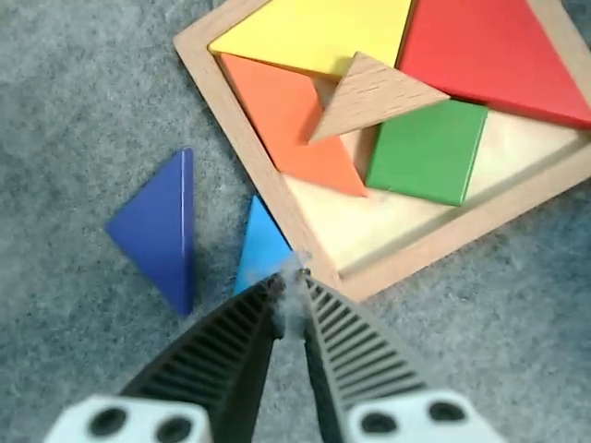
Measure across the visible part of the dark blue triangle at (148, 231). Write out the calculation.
True size ~ 3.4 cm
Opposite edges: (107, 231), (192, 231)
Apparent size = 192 - 107 = 85 px
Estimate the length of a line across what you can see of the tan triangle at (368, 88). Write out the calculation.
True size ~ 2.4 cm
Opposite edges: (356, 53), (381, 122)
Apparent size = sqrt((381 - 356)**2 + (122 - 53)**2) = 73 px
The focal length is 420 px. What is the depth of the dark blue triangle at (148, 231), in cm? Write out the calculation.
Depth = focal length * true size / apparent size = 420 * 3.4 / 85 = 16.8 cm
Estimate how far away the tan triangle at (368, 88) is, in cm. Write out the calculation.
Depth = focal length * true size / apparent size = 420 * 2.4 / 73 = 13.8 cm
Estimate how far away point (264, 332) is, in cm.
11.2
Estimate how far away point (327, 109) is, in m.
0.142
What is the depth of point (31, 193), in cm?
17.9
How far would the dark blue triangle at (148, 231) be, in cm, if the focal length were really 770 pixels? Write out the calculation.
Depth = focal length * true size / apparent size = 770 * 3.4 / 85 = 30.8 cm
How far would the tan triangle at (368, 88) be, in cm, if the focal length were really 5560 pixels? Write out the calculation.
Depth = focal length * true size / apparent size = 5560 * 2.4 / 73 = 182.8 cm
